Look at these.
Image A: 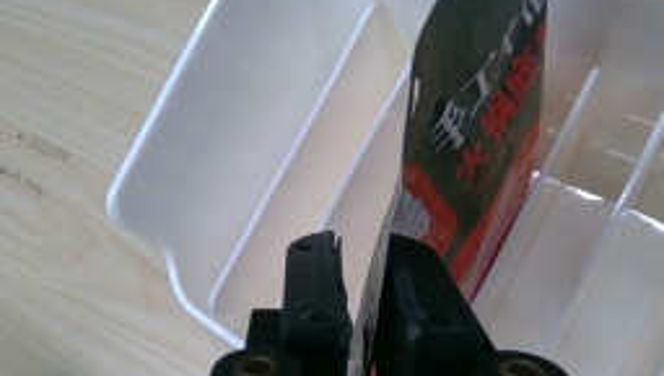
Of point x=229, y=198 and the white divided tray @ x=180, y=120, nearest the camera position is the white divided tray @ x=180, y=120.
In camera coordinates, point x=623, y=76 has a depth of 17.8 centimeters.
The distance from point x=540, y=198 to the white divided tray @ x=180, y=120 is 14.1 centimeters.
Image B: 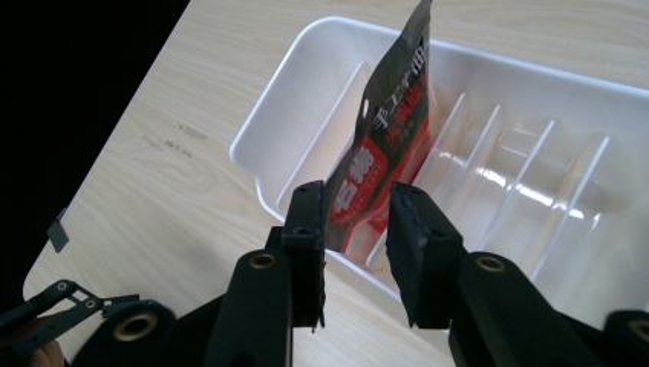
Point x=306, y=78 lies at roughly 25.0 centimeters from the camera.
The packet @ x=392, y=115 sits 15.7 centimeters from the camera.
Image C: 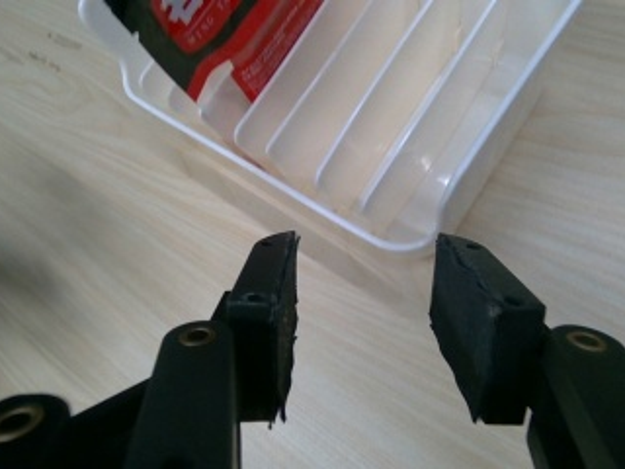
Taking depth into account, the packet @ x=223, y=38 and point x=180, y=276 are 15.3 centimeters apart.
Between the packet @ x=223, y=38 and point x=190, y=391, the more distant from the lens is the packet @ x=223, y=38.
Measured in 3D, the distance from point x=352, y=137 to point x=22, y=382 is 28.3 centimeters.
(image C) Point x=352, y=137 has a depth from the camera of 20.1 centimeters.
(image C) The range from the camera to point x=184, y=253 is 28.0 centimeters.
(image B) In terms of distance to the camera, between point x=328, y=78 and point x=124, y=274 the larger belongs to point x=124, y=274.
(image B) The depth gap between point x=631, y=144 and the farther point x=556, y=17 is 8.8 centimeters.
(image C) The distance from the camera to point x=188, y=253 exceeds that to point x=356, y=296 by 4.4 centimeters.
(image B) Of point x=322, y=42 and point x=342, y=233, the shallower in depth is point x=342, y=233.
